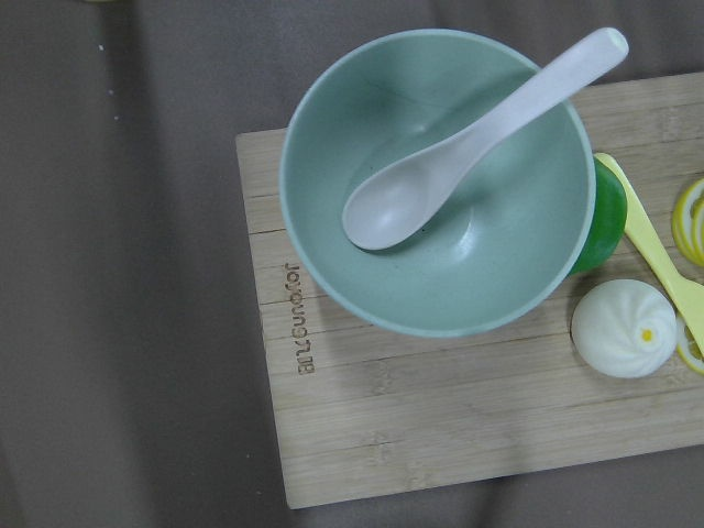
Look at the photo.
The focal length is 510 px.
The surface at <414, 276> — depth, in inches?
10.3 inches
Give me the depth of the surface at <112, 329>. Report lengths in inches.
12.9 inches
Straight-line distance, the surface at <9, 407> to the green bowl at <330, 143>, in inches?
10.7 inches
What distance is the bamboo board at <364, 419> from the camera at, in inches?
12.7 inches
